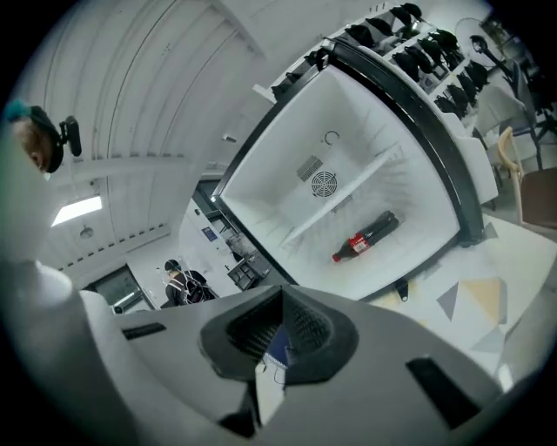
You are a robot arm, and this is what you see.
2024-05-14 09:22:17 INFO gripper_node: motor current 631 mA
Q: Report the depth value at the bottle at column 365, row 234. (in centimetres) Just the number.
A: 36
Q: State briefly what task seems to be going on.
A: Handling a drink in a cooler
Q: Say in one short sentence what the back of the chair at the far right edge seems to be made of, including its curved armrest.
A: The curved armrest seems to be made of wood, while the back looks like dark padded material.
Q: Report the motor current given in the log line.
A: 631 mA
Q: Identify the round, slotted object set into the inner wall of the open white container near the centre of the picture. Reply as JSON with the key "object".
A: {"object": "vent grille"}
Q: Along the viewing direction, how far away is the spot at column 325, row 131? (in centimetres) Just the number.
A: 35
